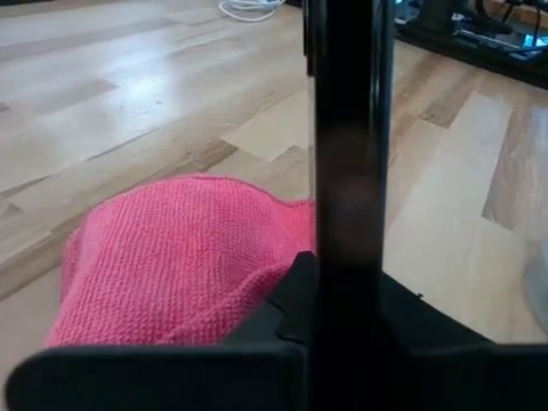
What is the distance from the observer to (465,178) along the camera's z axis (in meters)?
0.265

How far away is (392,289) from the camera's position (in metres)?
0.078

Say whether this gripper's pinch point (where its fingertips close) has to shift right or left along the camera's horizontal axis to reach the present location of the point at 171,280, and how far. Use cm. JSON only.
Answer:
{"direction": "left", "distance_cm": 5.1}

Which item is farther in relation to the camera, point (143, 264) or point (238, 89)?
point (238, 89)

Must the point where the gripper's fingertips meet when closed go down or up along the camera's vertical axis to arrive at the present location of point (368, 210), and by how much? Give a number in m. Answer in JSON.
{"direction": "up", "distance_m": 0.019}

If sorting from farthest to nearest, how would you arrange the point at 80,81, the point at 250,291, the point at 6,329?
the point at 80,81, the point at 6,329, the point at 250,291

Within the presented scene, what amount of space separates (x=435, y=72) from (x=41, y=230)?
437mm

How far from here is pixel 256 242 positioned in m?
0.149

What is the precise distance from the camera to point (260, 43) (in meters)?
0.433

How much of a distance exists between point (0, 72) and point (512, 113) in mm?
470

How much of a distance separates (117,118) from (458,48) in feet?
1.470

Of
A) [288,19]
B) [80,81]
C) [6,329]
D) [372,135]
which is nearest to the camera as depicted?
[372,135]

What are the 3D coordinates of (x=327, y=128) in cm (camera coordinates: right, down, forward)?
(0.9, -1.3, 6.3)

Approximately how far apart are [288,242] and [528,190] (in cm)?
21.3

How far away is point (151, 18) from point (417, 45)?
353 mm

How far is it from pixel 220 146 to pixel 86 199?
92mm

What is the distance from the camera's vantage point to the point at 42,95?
0.932ft

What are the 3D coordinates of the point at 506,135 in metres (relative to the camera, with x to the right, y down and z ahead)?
(0.217, -0.066, 0.330)

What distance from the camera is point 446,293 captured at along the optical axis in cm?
18.1

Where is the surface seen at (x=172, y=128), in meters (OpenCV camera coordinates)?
(-0.072, -0.055, 0.270)

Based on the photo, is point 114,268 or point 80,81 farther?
point 80,81

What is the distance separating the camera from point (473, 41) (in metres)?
0.493

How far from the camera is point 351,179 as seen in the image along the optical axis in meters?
0.066

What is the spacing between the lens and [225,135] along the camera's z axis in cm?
27.2

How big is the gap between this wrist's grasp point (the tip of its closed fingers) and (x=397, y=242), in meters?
0.111

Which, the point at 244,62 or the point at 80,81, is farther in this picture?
the point at 244,62

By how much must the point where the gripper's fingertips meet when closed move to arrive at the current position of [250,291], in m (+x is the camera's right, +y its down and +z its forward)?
(-0.025, 0.008, 0.012)
